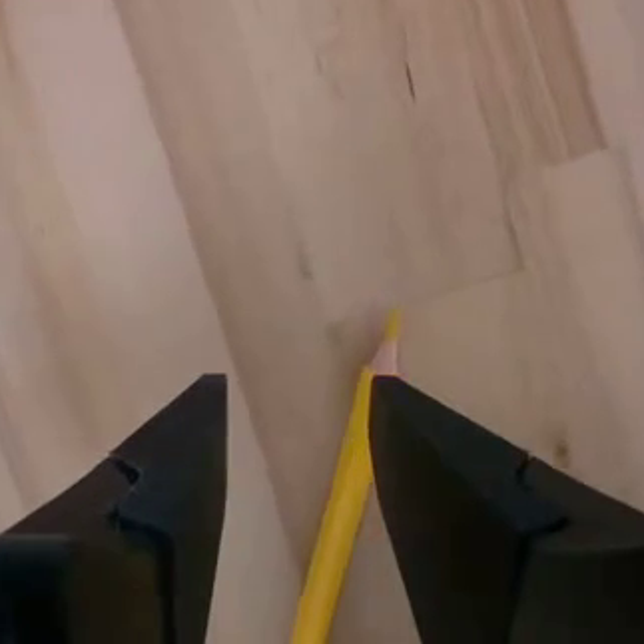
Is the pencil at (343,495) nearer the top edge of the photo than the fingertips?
no
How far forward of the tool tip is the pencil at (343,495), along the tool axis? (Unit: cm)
approx. 2.4 centimetres
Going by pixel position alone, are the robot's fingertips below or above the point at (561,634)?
above
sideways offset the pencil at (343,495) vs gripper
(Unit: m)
right by 0.012 metres
